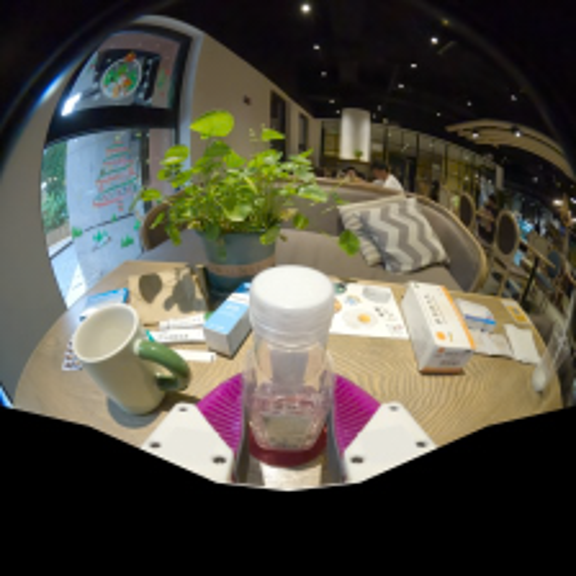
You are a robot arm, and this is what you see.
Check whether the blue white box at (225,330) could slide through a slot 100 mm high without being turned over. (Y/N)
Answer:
Y
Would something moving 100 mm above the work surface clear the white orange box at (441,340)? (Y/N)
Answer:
Y
